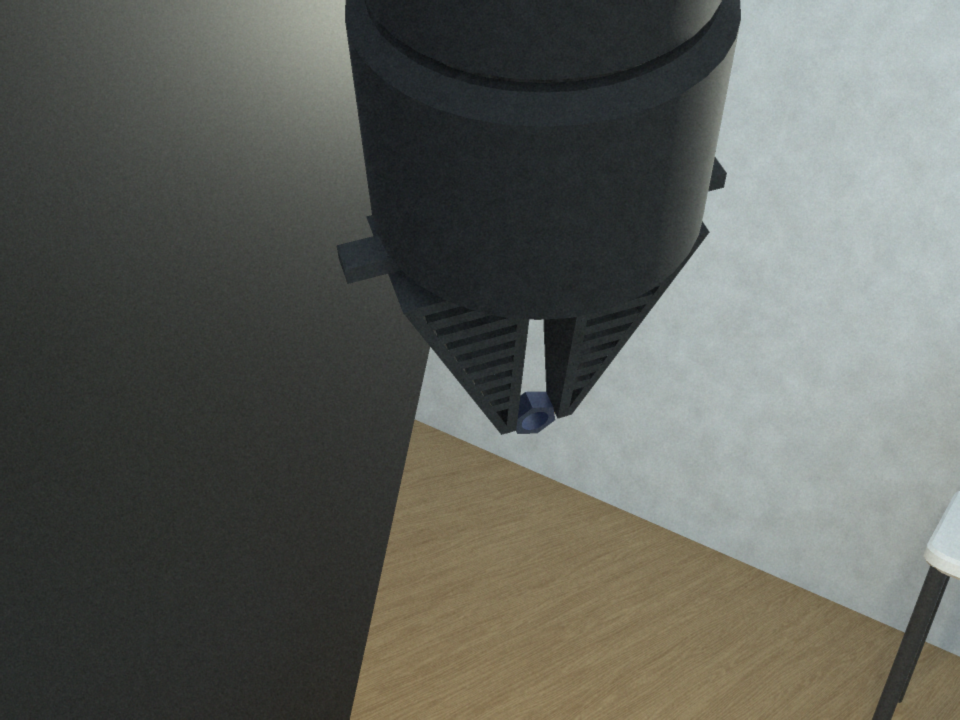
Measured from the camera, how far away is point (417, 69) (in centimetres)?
20.5

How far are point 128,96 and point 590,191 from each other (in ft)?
0.954

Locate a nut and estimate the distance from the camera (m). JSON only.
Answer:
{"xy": [534, 412], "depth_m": 0.334}

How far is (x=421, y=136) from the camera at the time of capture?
21.1 centimetres

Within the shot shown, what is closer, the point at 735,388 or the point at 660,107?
the point at 660,107

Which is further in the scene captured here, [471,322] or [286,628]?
[286,628]

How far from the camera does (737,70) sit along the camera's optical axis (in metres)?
2.492

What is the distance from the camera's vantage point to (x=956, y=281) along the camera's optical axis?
2321 mm

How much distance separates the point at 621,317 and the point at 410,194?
0.294 feet

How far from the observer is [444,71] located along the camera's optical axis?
203 millimetres

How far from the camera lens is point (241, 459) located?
0.562 m

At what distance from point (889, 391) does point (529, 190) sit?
2.391 metres

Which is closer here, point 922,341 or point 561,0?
point 561,0

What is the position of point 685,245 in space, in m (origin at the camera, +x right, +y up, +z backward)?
(0.047, 0.026, -0.248)

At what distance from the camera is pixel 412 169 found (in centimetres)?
22.1

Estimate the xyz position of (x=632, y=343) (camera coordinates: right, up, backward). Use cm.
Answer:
(38.2, 4.1, -272.1)

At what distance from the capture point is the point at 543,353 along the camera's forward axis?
2854mm

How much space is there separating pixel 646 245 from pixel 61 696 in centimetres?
42.3
